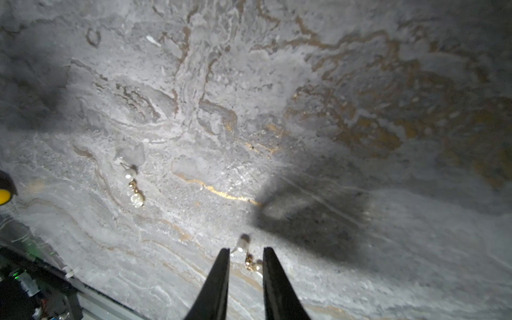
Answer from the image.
sideways alignment to the small glinting earring located at (137,199) = left 8.9 cm
remaining stroke from fingertips to the small glinting earring located at (137,199) = 5.0 cm
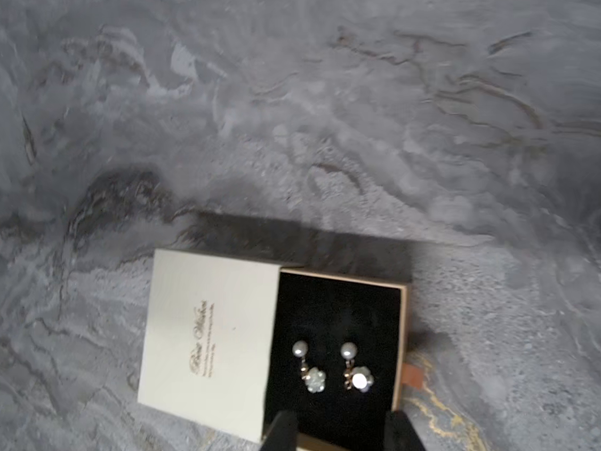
sideways alignment to the small glinting earring located at (314,377) = left 1.7 cm
remaining stroke from fingertips to the small glinting earring located at (314,377) = 8.0 cm
